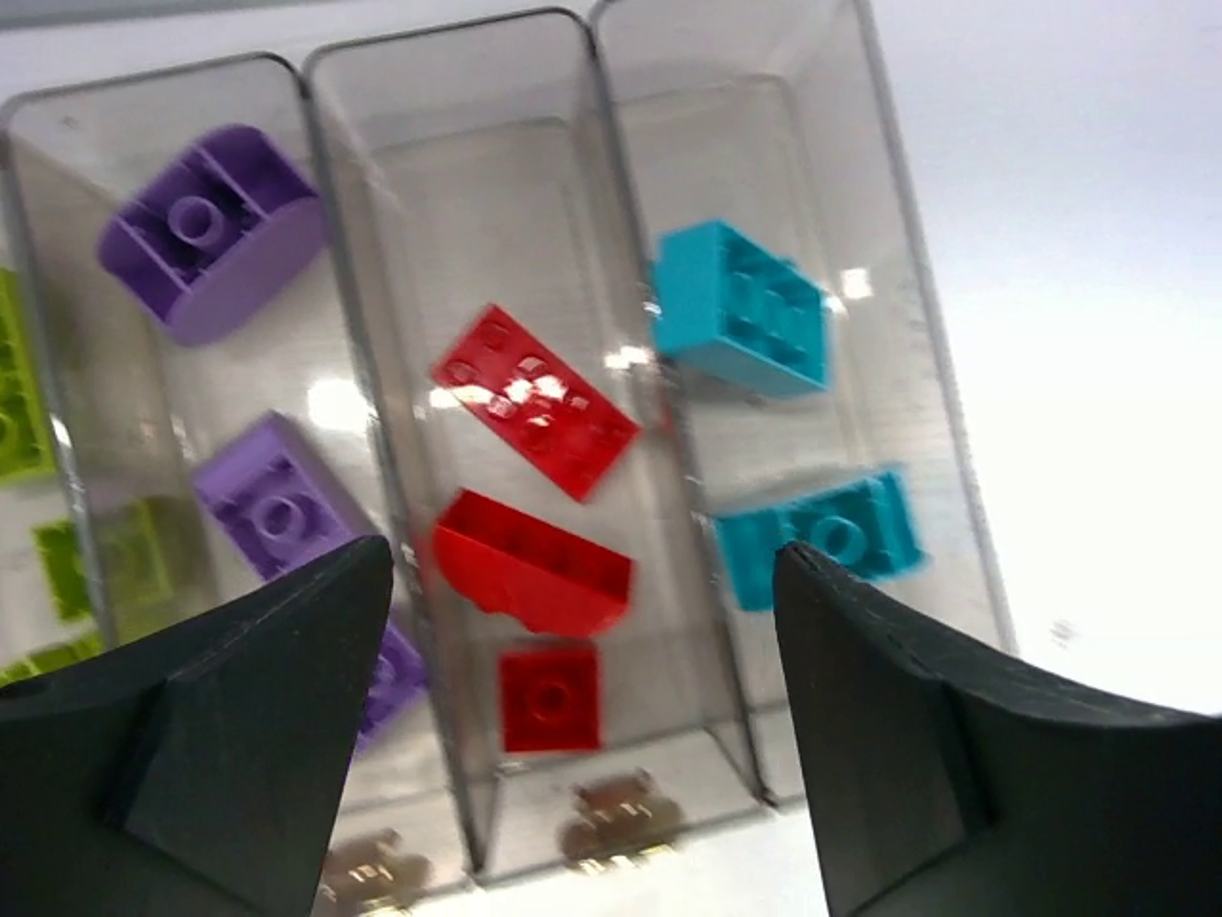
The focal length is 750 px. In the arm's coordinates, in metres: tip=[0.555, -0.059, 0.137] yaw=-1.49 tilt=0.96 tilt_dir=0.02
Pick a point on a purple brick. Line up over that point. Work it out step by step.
Purple brick: pixel (277, 501)
Where the gripper would land: (563, 546)
Offset right in the image ≈ -0.087 m
Offset up in the image ≈ 0.013 m
Image right, in the arm's axes = (cos(yaw), sin(yaw)) = (cos(-1.49), sin(-1.49)) = (0.081, -0.997)
Image up, in the arm's axes = (-sin(yaw), cos(yaw)) = (0.997, 0.081)
Move = offset right × image right + offset up × image up = -0.087 × (0.081, -0.997) + 0.013 × (0.997, 0.081) = (0.006, 0.088) m
New position = tip + move = (0.555, -0.059) + (0.006, 0.088) = (0.561, 0.029) m
Length of the move = √(0.006² + 0.088²) = 0.088 m
Lined up already (within 0.02 m)? 0.088 ≥ 0.02, so no
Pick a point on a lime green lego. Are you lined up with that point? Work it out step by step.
Lime green lego: pixel (27, 457)
Where the gripper would land: (563, 546)
Offset right in the image ≈ -0.163 m
Offset up in the image ≈ 0.026 m
Image right, in the arm's axes = (cos(yaw), sin(yaw)) = (cos(-1.49), sin(-1.49)) = (0.081, -0.997)
Image up, in the arm's axes = (-sin(yaw), cos(yaw)) = (0.997, 0.081)
Move = offset right × image right + offset up × image up = -0.163 × (0.081, -0.997) + 0.026 × (0.997, 0.081) = (0.013, 0.165) m
New position = tip + move = (0.555, -0.059) + (0.013, 0.165) = (0.568, 0.106) m
Length of the move = √(0.013² + 0.165²) = 0.166 m
Lined up (within 0.02 m)? 0.166 ≥ 0.02, so no
